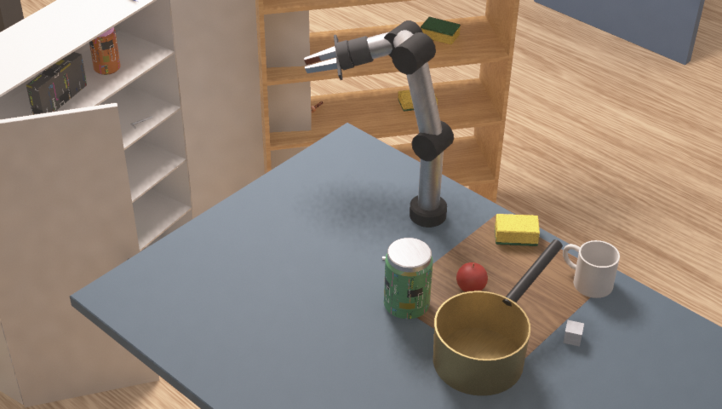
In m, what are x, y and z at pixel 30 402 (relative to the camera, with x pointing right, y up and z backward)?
(-0.883, -0.528, -2.975)

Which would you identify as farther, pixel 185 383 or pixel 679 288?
pixel 679 288

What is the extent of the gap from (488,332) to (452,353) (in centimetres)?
17.5

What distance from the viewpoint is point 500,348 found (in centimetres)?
205.5

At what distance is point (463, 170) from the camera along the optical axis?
11.234 ft

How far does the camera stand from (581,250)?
7.071ft

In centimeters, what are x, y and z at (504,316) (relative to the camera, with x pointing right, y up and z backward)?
(26.4, -20.6, -205.1)

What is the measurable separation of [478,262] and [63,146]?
97.3cm

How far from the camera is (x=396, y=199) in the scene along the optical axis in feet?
7.83

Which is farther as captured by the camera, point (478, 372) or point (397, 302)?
point (397, 302)

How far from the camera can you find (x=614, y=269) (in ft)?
6.99

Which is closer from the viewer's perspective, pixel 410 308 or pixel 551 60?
pixel 410 308

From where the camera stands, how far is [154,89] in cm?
312.9

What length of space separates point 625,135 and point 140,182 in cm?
177.7

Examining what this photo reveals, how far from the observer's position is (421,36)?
212.1cm

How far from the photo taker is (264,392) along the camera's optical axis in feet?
6.47

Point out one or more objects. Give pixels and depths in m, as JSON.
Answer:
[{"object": "mug", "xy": [593, 267], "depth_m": 2.118}, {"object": "pot", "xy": [485, 336], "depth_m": 2.077}]

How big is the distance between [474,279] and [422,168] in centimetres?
26.2
